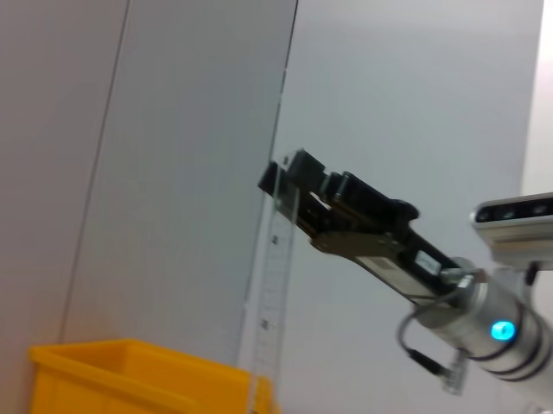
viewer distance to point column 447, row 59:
0.818 m.
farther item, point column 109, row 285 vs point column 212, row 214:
Point column 212, row 214.
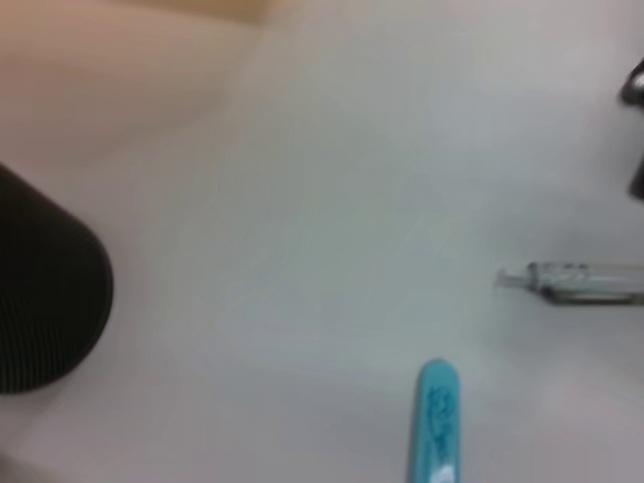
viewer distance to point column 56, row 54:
0.293 m.
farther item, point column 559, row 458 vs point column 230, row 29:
Point column 230, row 29.
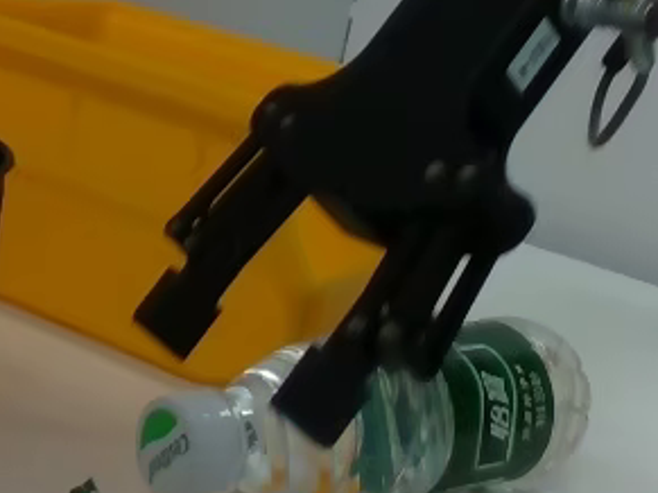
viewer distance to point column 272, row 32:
0.867 m.
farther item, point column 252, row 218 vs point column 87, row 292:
Point column 87, row 292.
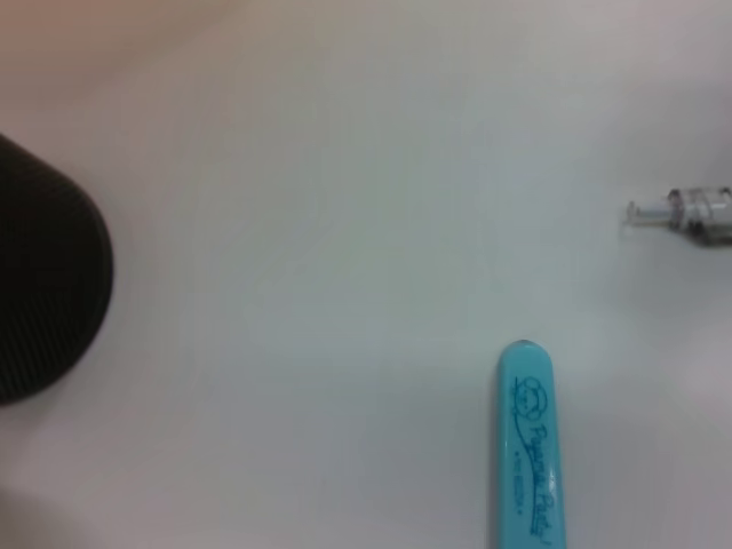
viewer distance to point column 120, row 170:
0.228 m.
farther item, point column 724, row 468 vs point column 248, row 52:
Point column 248, row 52.
